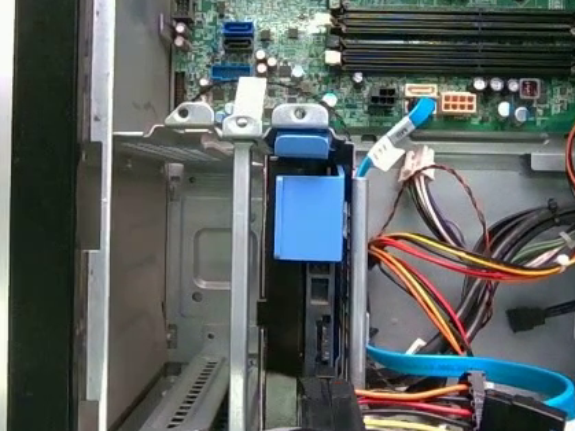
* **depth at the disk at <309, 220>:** 0.167 m
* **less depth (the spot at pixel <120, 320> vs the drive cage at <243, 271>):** The drive cage at <243, 271>
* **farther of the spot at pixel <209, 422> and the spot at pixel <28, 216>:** The spot at pixel <209, 422>
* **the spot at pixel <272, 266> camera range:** 0.171 m
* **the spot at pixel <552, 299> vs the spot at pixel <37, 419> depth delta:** 0.159 m
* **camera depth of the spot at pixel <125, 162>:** 0.242 m
